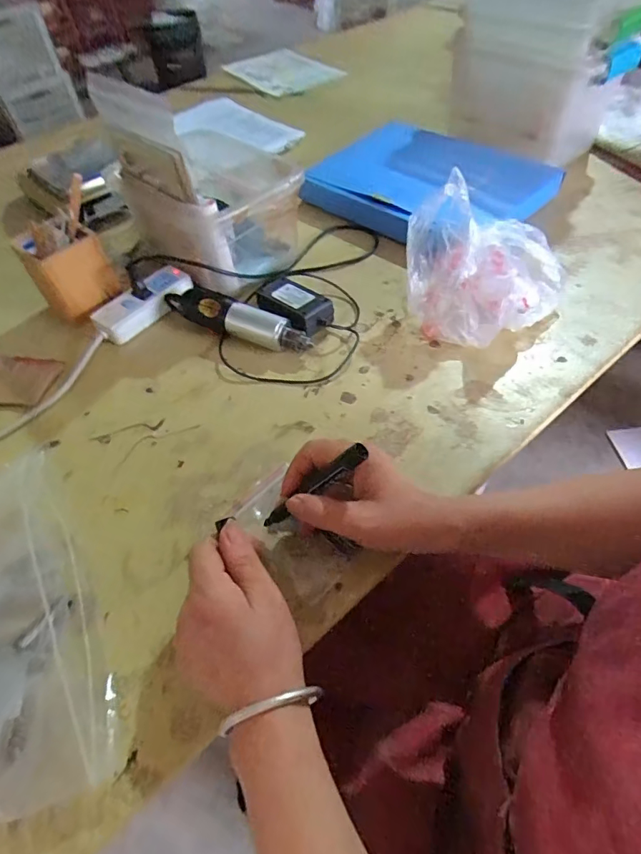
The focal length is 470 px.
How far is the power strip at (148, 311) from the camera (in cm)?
60.4
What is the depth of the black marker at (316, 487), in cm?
37.5
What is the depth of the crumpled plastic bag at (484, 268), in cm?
52.3
